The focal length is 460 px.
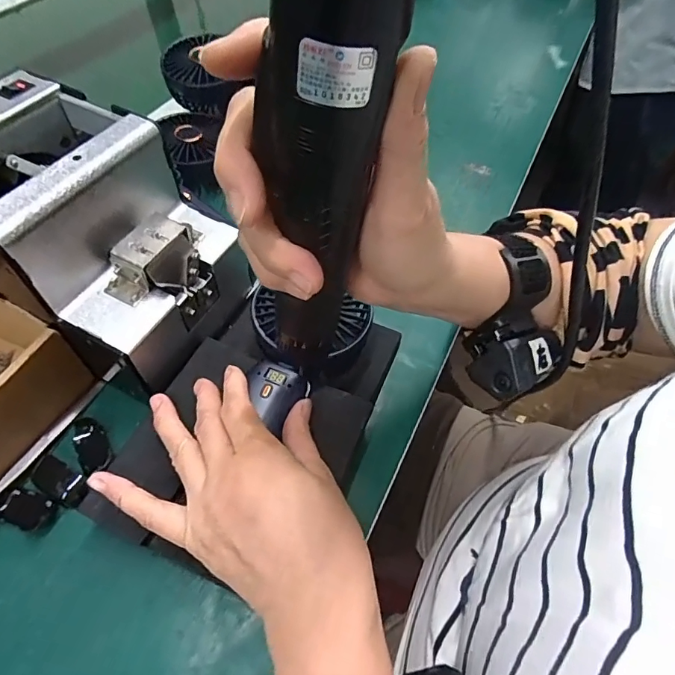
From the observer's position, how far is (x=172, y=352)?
32.0 cm

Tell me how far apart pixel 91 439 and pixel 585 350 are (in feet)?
1.117

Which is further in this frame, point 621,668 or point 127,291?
point 127,291

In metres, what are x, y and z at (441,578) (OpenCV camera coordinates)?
(0.083, 0.190, 0.366)

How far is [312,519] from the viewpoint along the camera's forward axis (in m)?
0.224

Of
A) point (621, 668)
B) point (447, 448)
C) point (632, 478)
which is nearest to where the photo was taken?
point (621, 668)

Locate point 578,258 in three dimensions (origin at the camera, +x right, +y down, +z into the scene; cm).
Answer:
(15.3, -5.0, 28.7)

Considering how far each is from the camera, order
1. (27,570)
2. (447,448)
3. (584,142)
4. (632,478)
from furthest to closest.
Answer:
(584,142), (447,448), (27,570), (632,478)

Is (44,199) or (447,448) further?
(447,448)

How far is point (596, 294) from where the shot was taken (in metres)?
0.287

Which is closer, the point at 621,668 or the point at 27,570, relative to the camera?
the point at 621,668

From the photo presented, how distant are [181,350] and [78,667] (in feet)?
0.616

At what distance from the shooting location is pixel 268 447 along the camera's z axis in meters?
0.240

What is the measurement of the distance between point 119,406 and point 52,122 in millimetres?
211

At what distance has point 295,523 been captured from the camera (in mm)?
221

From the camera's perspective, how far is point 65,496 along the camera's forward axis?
11.96 inches

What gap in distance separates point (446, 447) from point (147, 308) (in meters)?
0.353

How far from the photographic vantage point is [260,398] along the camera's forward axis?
0.297m

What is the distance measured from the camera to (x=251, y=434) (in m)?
0.245

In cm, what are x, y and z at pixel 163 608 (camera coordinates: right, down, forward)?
(-10.3, 16.1, 27.7)

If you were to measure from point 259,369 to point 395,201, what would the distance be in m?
0.175

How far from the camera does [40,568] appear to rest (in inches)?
11.22

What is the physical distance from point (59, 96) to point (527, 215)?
336mm
